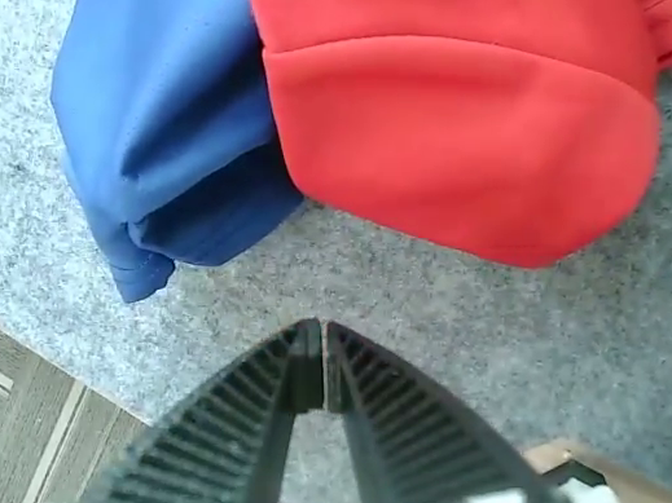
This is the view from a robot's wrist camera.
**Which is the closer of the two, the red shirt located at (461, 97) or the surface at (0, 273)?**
The red shirt located at (461, 97)

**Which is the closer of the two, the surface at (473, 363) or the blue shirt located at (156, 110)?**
The blue shirt located at (156, 110)

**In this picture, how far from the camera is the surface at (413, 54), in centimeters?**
13.6 cm

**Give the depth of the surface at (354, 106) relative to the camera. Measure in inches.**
5.5 in

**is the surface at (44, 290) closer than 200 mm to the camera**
No

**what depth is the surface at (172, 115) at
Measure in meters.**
0.134 m

